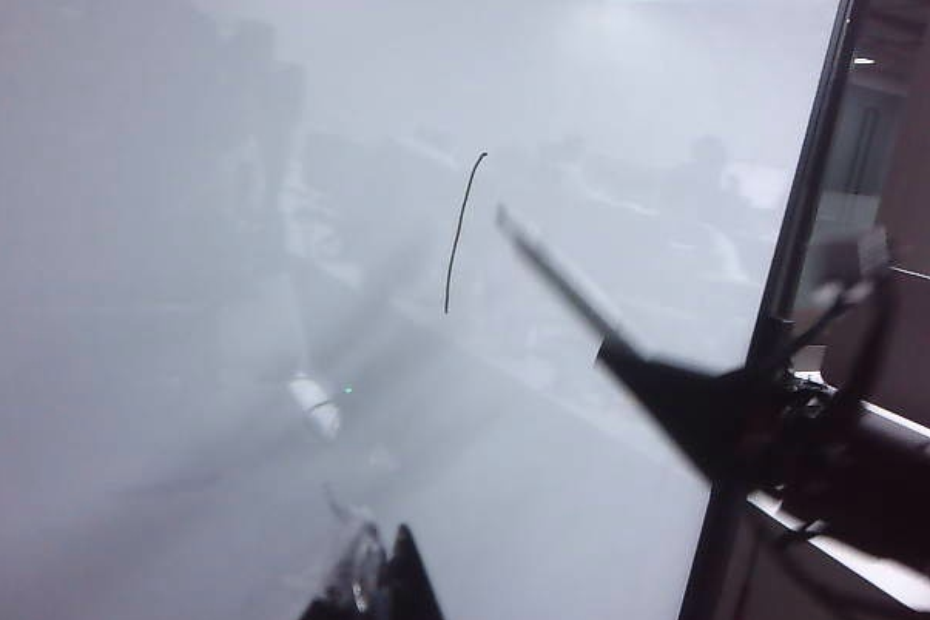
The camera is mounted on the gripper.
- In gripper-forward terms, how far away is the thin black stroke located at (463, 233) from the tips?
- about 32.2 cm
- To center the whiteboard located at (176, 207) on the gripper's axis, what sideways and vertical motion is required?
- 12.2 cm to the left; 5.4 cm down
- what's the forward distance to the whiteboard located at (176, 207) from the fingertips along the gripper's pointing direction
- about 23.7 cm
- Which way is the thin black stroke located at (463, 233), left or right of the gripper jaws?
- right
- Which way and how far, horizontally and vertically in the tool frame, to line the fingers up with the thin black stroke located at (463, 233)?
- 1.4 cm to the right; 10.8 cm down
